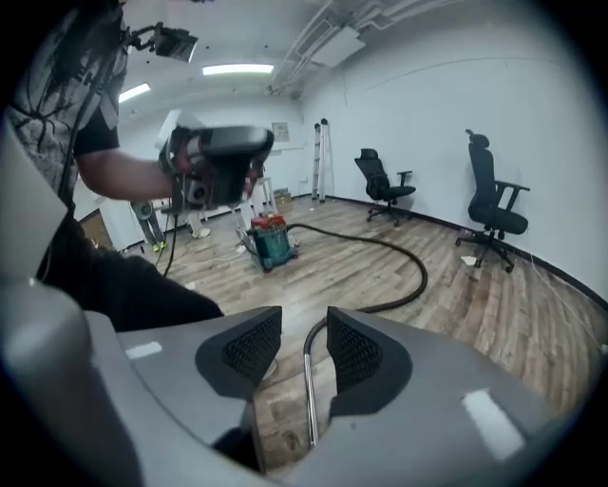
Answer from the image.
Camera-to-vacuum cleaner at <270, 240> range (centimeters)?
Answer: 115 cm
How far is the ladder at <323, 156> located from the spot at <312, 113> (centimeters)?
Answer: 132 cm
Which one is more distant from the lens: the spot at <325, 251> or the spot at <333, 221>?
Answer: the spot at <333, 221>
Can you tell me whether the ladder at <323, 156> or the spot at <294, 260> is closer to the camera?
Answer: the spot at <294, 260>
